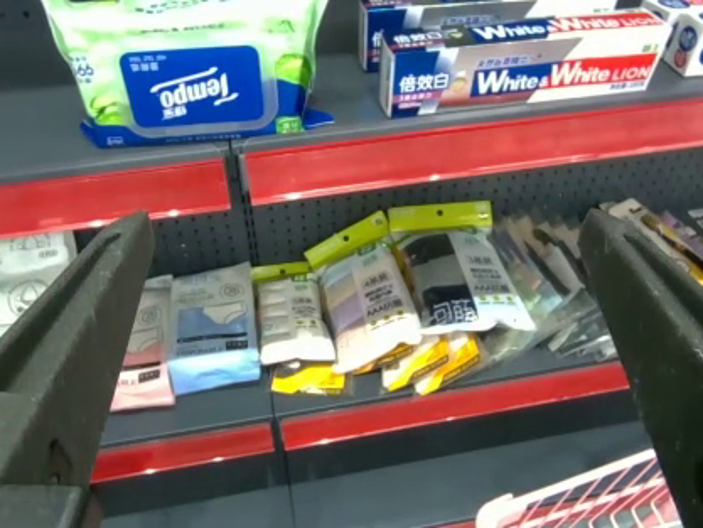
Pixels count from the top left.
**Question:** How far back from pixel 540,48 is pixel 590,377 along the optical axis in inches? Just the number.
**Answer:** 12.9

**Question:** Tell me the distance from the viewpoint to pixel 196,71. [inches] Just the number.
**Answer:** 15.1

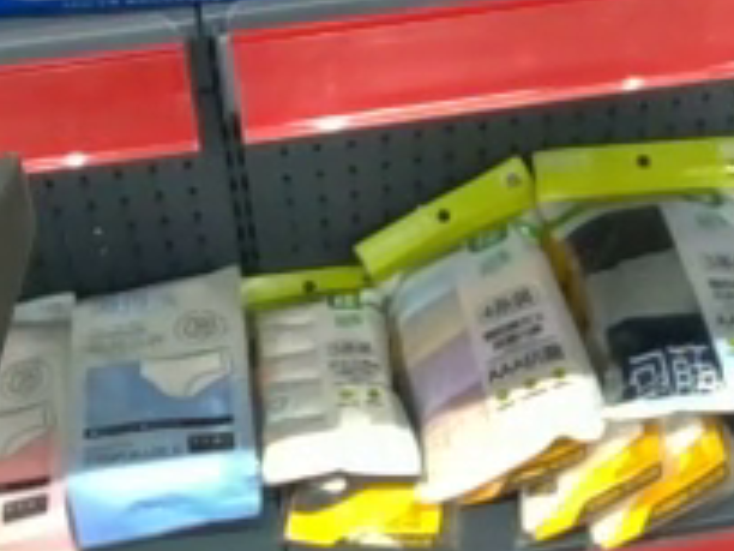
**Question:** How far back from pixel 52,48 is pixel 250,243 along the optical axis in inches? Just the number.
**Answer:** 17.4

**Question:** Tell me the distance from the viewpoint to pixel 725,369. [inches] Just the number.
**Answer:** 27.6

